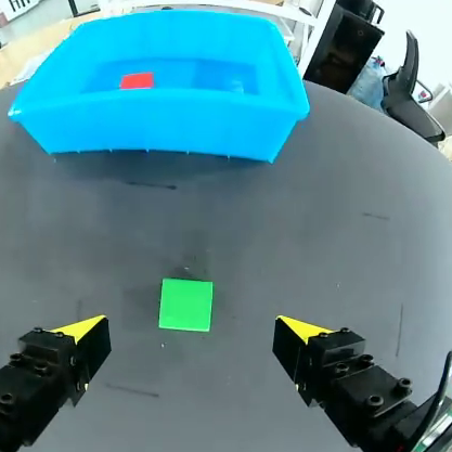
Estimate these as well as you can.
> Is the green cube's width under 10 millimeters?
no
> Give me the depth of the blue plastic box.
115 millimeters
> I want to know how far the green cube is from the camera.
126 millimeters
